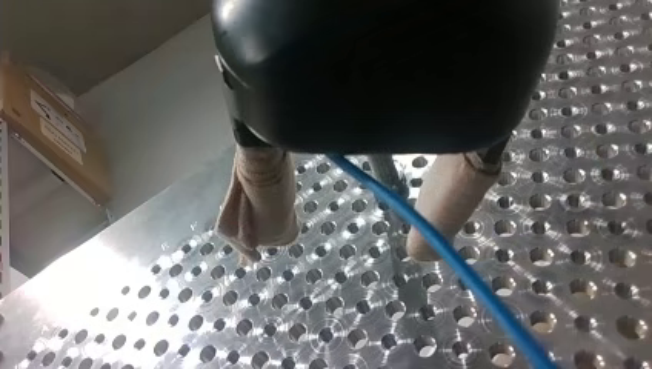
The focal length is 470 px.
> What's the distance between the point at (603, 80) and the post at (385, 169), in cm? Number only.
12.2
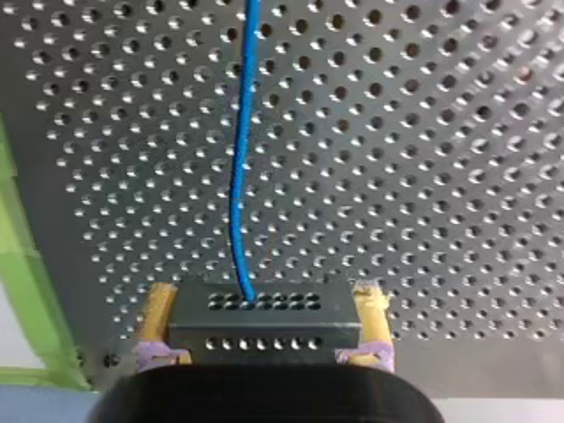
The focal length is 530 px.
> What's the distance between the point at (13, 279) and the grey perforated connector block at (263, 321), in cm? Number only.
37.6
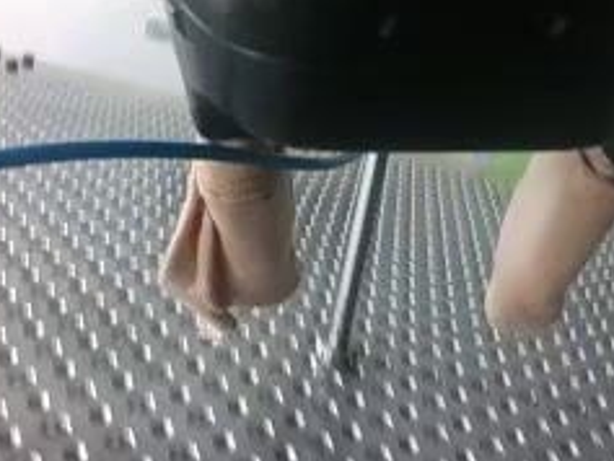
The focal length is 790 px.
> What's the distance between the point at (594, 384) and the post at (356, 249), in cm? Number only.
12.7
